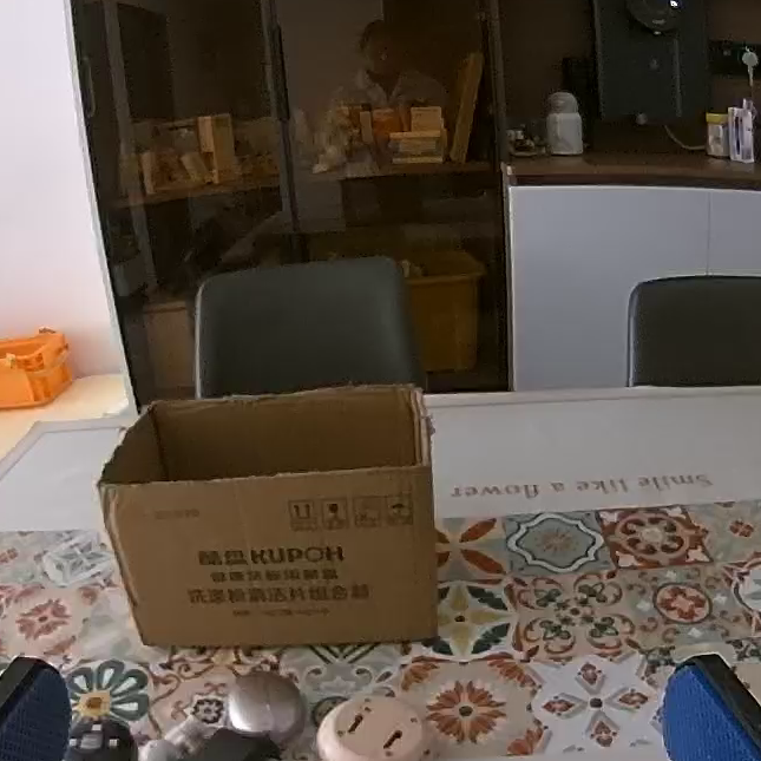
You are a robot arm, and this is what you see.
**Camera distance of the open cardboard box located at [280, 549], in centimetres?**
49.9 centimetres.

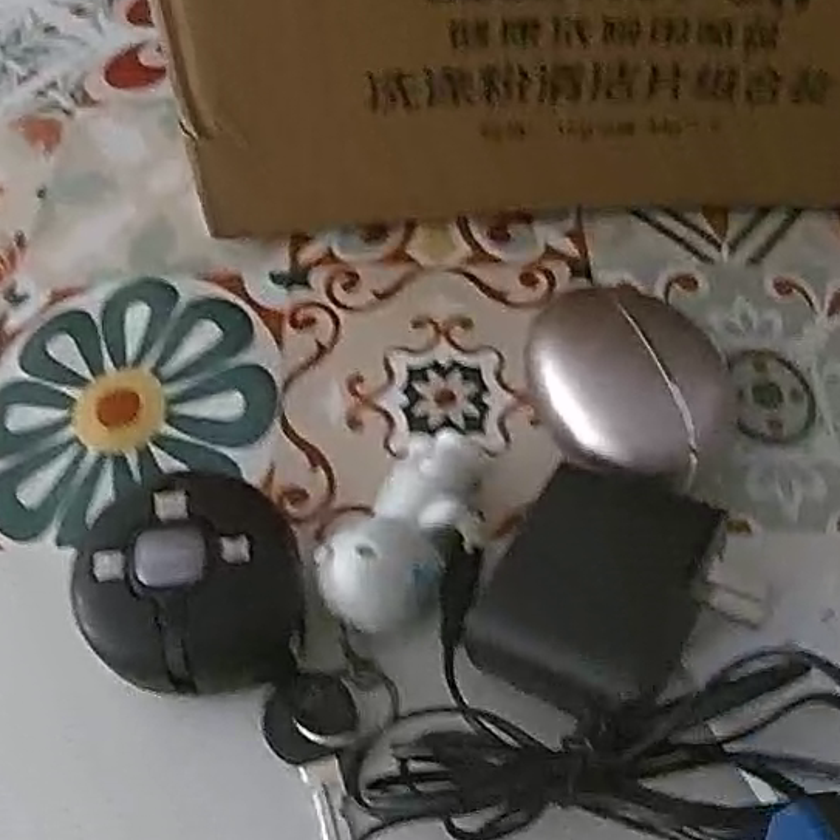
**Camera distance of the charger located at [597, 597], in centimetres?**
19.6 centimetres.

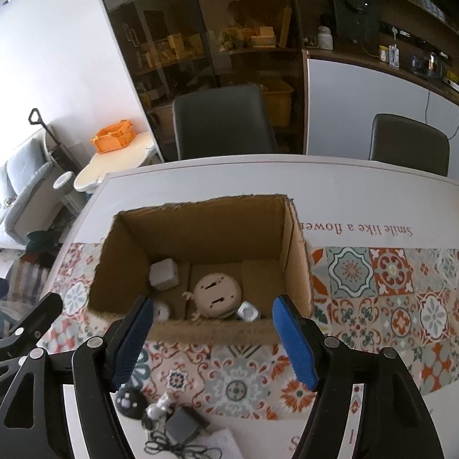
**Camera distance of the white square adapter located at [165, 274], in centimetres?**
34.6 centimetres.

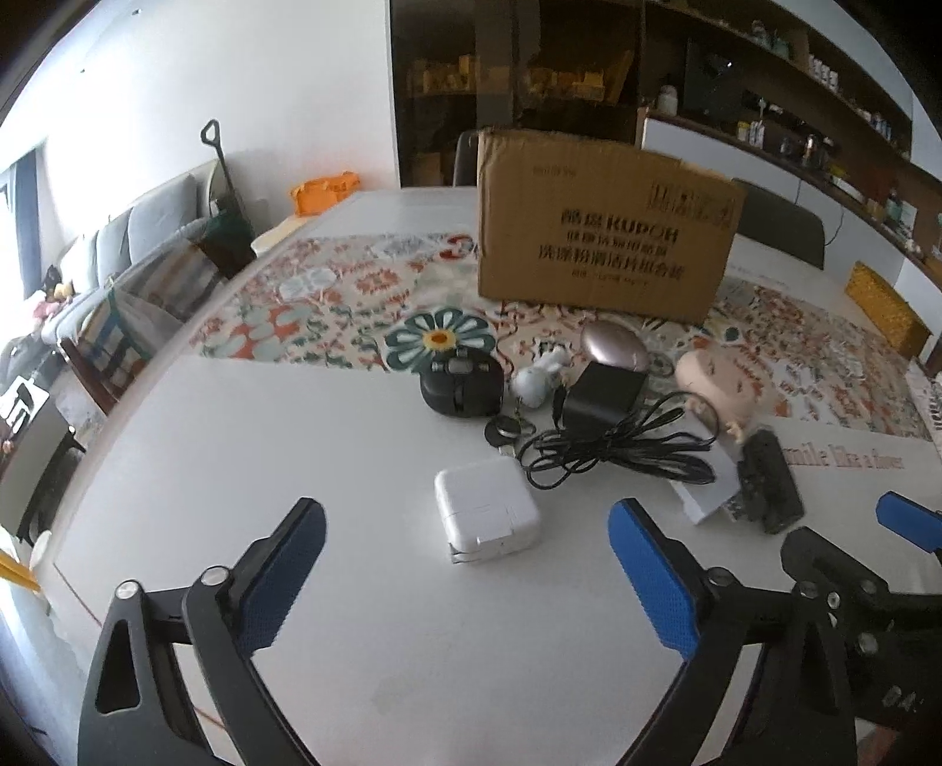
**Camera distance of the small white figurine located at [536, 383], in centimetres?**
22.3 centimetres.

